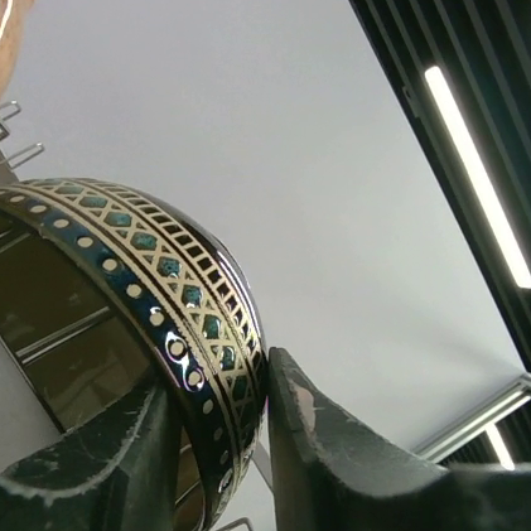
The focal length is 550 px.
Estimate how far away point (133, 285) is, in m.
0.11
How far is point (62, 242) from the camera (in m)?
0.11
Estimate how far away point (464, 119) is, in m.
2.31
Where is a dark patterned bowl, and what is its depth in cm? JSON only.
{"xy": [107, 285], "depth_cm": 11.1}
